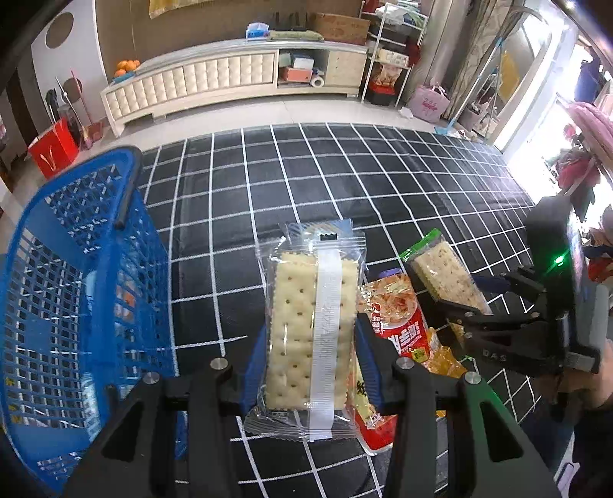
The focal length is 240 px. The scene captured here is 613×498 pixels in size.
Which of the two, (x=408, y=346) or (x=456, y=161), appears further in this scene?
(x=456, y=161)

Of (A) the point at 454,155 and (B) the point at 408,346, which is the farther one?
(A) the point at 454,155

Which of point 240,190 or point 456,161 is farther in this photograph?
point 456,161

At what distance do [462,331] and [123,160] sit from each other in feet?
1.095

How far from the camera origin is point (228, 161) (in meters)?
0.309

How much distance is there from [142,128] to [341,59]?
1.376 m

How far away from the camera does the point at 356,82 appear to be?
1.295m

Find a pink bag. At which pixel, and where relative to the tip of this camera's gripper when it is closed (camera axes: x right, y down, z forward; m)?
(428, 103), offset (0.872, -1.170, 1.158)

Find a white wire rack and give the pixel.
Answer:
(379, 40)

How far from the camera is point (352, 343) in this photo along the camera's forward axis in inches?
4.19

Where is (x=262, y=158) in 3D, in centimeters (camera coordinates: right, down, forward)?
(-7.1, -14.5, 31.8)

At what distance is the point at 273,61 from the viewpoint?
3.391ft

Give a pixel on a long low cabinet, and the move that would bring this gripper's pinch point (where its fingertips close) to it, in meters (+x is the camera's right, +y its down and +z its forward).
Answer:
(215, 82), offset (-0.577, -1.094, 0.910)

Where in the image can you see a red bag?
(53, 151)

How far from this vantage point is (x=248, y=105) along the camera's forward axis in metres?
1.210

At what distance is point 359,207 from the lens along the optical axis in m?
0.291

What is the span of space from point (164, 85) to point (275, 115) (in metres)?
0.748

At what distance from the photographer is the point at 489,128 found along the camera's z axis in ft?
5.675

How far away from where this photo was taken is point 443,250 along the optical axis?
0.226 meters

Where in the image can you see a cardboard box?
(339, 25)

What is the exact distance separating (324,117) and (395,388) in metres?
1.436

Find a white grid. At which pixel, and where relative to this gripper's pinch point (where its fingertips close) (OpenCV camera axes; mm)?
(383, 184), offset (106, -142, 189)

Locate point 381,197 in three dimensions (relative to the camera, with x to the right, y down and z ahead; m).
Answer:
(0.097, -0.083, 0.305)
